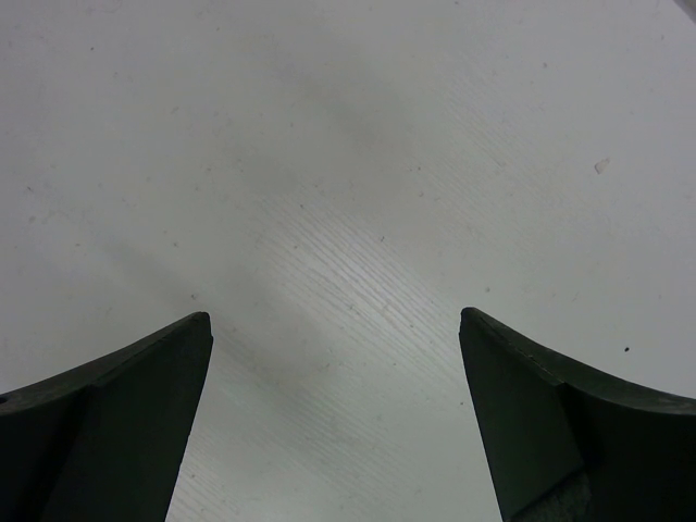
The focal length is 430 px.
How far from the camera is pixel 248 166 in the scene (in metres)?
0.285

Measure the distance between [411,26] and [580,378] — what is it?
1.015ft

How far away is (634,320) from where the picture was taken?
1.111 feet

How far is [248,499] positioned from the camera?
0.874 feet

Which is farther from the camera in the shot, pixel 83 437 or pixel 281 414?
pixel 281 414

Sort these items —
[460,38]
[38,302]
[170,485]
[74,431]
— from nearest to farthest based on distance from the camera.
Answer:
[74,431]
[170,485]
[38,302]
[460,38]

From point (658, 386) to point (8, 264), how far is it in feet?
1.523

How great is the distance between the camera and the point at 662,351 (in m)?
0.342

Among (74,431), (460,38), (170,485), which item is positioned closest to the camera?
(74,431)

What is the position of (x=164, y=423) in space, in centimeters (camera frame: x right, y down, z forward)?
(-4.9, 4.2, 11.2)

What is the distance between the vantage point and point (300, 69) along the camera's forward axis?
0.298 meters

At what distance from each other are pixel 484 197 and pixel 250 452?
0.786 ft

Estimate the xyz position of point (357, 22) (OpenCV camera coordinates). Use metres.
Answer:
(0.005, -0.176, 0.311)

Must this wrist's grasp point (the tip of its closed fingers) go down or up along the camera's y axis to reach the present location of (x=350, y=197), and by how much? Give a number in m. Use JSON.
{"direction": "up", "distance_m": 0.065}

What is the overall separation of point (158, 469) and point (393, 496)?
0.220 m

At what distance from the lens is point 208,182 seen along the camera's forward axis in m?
0.278

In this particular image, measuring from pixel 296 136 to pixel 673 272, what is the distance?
0.324 meters

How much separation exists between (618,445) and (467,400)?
0.839ft

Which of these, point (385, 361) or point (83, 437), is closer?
point (83, 437)

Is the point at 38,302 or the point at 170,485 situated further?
the point at 38,302

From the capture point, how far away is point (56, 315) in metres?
0.253

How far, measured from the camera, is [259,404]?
27.3 centimetres

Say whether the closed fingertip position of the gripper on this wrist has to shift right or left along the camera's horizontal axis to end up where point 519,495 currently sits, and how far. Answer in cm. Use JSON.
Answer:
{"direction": "right", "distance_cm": 4.4}

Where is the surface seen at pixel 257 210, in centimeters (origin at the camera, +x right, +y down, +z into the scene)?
(-6.1, -3.5, 28.3)

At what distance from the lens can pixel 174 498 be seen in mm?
258

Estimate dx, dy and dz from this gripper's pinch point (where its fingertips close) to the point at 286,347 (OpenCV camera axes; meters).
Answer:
(-0.036, 0.035, 0.130)

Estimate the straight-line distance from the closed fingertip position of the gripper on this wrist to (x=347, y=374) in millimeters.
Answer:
148
